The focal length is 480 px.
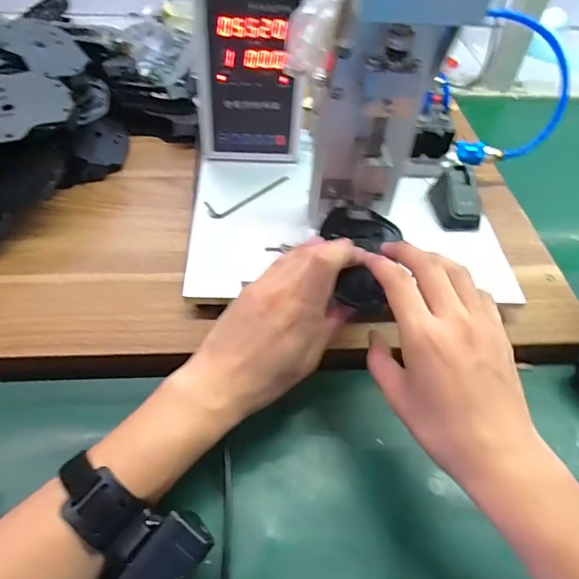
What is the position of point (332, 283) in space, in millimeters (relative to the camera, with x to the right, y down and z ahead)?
(28, -4, 319)

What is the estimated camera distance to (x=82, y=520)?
27.8 cm

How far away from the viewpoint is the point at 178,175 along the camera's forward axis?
55.7 cm

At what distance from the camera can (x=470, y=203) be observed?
1.590 ft

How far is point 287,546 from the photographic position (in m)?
0.337

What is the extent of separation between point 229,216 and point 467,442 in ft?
1.020

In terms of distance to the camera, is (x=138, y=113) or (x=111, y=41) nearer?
(x=138, y=113)

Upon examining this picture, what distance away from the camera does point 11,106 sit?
18.36 inches

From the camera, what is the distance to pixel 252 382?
1.078 ft

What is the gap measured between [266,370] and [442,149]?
33.7 centimetres

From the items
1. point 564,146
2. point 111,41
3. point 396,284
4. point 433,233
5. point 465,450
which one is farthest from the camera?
point 564,146

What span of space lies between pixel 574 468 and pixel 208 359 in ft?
1.021

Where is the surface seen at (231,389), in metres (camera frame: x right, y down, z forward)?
(-0.040, 0.069, 0.327)

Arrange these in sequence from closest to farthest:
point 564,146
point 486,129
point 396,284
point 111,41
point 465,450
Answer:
1. point 465,450
2. point 396,284
3. point 111,41
4. point 486,129
5. point 564,146

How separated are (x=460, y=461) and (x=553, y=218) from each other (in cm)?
112.0

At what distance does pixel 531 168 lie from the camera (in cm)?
121.0

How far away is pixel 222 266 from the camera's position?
0.449 meters

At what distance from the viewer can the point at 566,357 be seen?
1.391 feet

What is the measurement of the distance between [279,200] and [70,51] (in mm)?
288

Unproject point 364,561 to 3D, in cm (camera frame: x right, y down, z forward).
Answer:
(5.3, 19.4, 34.2)

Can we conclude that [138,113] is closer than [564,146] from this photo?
Yes

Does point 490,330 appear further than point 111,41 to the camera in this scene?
No

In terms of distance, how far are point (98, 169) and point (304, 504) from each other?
416mm
